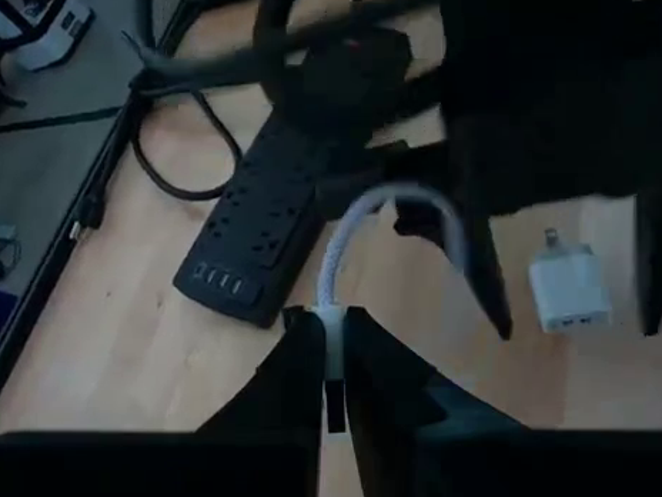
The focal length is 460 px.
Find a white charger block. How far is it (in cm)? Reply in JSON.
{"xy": [564, 270], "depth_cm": 24.6}
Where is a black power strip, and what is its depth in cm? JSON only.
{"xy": [257, 239], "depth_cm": 36.4}
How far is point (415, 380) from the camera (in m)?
0.070
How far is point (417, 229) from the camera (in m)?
0.192
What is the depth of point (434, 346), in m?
0.298
